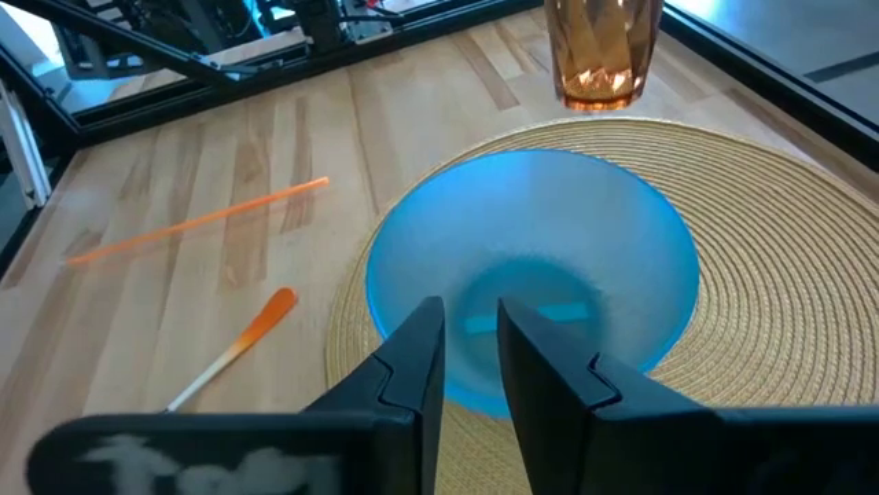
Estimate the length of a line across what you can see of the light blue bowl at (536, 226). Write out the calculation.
Physical size ≈ 16.8 cm
Opposite edges: (377, 326), (683, 224)
Size in pixels = √((683 - 377)² + (326 - 224)²) = 323 px
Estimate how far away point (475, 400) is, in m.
0.201
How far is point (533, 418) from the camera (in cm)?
8.3
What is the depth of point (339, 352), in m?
0.301
